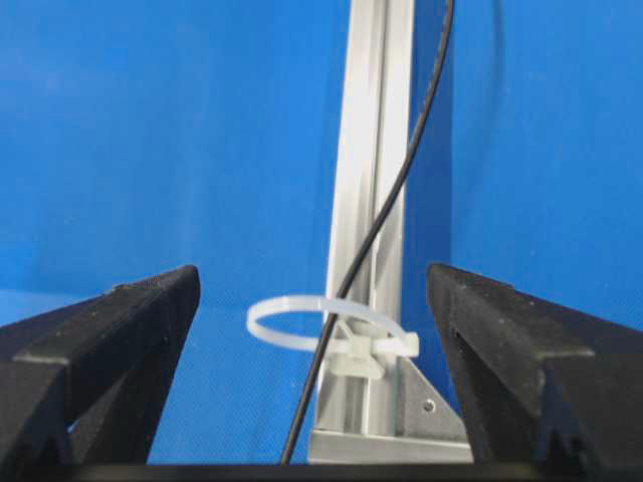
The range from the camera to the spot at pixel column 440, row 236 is 28.5 centimeters.
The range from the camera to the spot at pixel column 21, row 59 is 32.6 centimeters.
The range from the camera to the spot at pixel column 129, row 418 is 12.0 centimeters.
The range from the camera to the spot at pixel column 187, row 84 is 31.8 centimeters.
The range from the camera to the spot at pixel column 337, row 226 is 26.0 centimeters.
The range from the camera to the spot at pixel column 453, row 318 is 13.7 centimeters.
